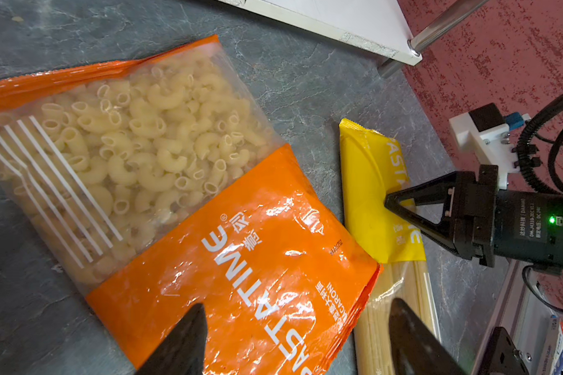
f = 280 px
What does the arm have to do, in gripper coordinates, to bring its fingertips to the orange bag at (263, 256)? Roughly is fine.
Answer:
0.02 m left / 0.06 m down / 0.09 m forward
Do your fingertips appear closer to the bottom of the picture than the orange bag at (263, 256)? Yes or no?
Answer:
yes
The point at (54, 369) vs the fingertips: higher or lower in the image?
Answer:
lower
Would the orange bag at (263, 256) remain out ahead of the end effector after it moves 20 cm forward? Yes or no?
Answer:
no
